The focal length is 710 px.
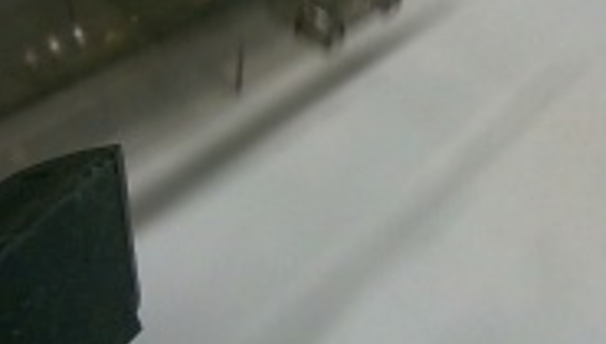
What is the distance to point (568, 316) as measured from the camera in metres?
0.23

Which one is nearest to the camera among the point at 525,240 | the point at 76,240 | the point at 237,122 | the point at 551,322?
the point at 76,240

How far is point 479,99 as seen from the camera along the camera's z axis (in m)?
0.30

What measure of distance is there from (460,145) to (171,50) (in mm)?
151

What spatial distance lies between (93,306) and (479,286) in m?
0.18

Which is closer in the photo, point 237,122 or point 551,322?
point 551,322

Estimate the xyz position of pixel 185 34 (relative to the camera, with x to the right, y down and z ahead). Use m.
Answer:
(-0.026, -0.032, 0.168)

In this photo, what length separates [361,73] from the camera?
1.016 ft

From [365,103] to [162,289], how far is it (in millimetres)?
115

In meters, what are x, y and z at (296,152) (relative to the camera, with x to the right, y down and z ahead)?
(-0.001, -0.008, 0.277)

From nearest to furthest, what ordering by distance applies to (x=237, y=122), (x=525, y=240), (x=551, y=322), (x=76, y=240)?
(x=76, y=240) → (x=551, y=322) → (x=525, y=240) → (x=237, y=122)

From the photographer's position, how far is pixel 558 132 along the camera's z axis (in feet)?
0.96

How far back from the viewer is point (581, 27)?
348mm

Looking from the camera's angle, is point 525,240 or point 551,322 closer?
point 551,322

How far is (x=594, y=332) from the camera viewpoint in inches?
9.03

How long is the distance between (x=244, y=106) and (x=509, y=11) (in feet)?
0.50

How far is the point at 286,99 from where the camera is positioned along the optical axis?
0.970 feet

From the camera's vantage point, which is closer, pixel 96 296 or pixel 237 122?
pixel 96 296

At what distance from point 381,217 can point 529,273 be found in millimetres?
56

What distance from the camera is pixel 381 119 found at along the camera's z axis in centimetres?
29.2

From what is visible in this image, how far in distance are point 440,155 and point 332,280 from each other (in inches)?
2.92

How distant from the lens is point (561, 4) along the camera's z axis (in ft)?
1.18

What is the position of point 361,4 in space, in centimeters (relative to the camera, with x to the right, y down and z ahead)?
(1.7, -4.8, 20.4)
